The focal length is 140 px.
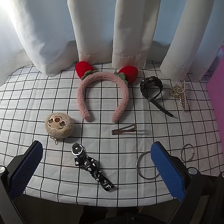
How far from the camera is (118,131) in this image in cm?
34.5

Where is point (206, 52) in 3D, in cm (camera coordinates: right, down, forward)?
(32.3, -18.7, 33.4)

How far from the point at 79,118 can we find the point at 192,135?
0.332 meters

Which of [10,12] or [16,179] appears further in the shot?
[10,12]

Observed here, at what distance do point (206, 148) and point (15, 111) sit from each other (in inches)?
24.10

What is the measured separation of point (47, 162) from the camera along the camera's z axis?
0.988 feet

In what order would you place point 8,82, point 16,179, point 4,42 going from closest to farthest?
point 16,179
point 4,42
point 8,82

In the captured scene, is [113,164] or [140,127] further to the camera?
[140,127]

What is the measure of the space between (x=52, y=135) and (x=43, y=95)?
0.158 m

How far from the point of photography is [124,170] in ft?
0.995

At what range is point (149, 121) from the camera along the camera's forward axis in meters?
0.361

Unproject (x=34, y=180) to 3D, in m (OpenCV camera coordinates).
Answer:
(-0.193, 0.184, 0.274)

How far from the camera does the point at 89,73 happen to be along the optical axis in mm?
385

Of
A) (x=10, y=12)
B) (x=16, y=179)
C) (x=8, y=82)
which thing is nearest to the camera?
(x=16, y=179)

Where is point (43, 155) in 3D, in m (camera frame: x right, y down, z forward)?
(-0.176, 0.119, 0.308)

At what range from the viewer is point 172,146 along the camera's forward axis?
33.1 centimetres

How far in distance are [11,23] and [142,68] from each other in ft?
1.553

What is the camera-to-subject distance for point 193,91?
1.349ft

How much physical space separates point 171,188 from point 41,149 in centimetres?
10.8

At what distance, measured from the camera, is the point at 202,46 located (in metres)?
0.339

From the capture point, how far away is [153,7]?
0.750 ft

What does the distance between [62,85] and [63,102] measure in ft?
0.208

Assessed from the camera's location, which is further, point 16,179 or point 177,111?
point 177,111
